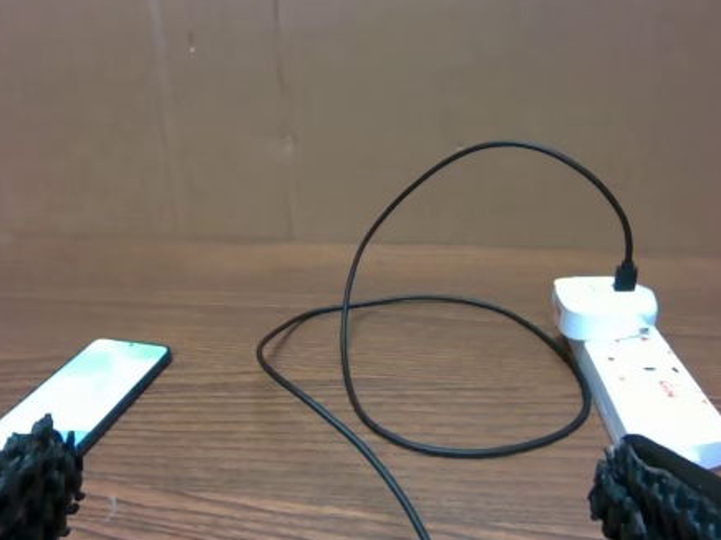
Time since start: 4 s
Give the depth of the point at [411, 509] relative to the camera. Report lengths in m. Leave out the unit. 0.278
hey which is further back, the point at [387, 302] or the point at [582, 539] point at [387, 302]
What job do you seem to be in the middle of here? It looks like I'm setting up to charge a phone with a cable.
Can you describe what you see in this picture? A black cable runs in loops over a wooden surface from a white plug on a white power strip, with a lit-up phone on the left and dark textured gripper tips at the bottom corners.
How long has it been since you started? It has been 4 seconds since I started.
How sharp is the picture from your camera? Slightly soft but clear
